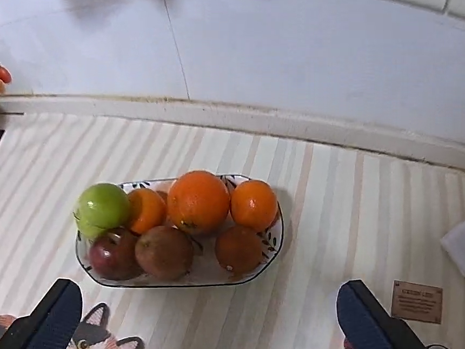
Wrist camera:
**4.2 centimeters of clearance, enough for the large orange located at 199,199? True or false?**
false

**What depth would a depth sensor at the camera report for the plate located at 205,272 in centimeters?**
39.9 centimeters

